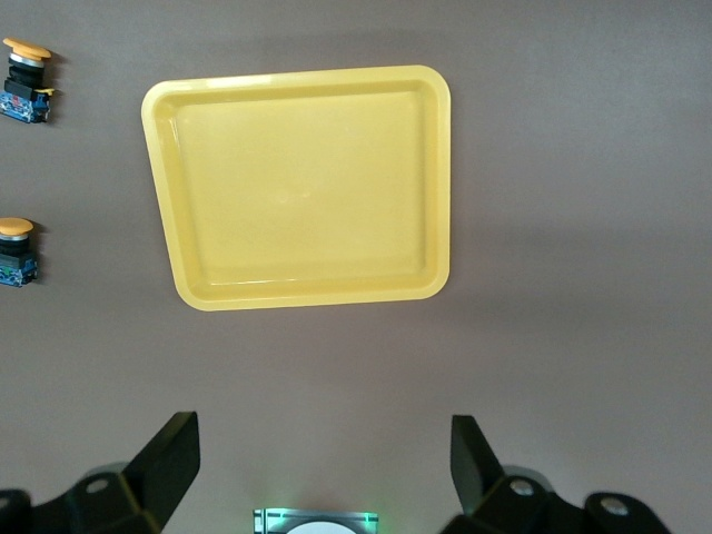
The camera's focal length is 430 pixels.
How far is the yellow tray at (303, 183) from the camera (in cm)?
49.1
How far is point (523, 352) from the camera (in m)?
0.584
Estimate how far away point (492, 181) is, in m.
0.513
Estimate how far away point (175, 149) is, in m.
0.497
